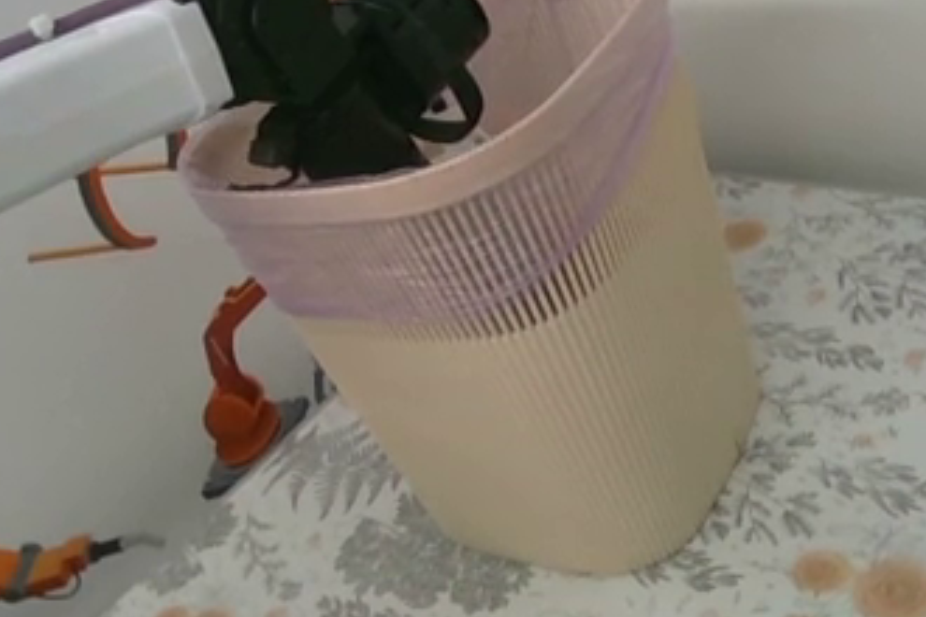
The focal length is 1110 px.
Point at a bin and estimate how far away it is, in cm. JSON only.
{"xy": [531, 343], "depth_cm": 54.6}
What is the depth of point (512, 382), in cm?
56.3
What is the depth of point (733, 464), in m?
0.677
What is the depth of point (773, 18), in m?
0.878
